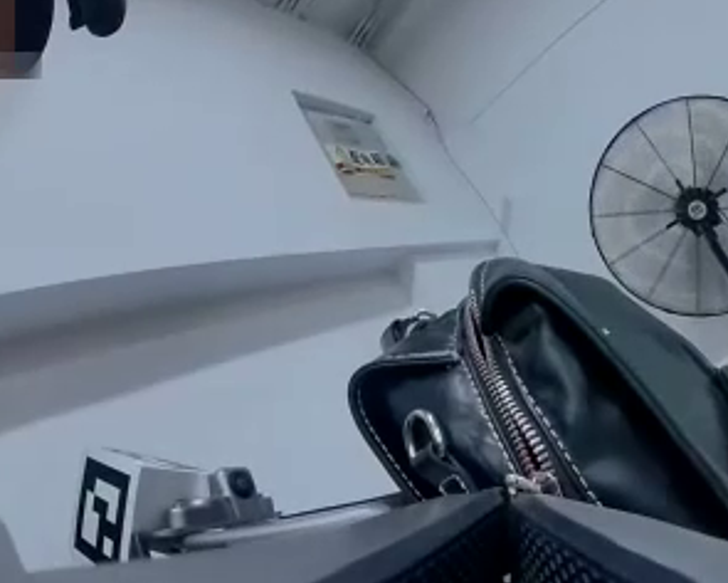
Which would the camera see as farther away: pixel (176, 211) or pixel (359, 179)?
Pixel (359, 179).
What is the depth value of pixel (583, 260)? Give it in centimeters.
144.2 cm.
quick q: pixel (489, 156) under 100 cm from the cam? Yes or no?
No.
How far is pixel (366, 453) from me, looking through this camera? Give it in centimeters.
90.6 cm.
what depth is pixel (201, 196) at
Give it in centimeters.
90.0 cm.
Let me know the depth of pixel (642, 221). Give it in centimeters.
99.9 cm.
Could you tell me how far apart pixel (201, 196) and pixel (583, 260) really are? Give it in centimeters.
144.1 cm.
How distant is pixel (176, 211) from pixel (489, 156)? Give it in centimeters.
142.6 cm.
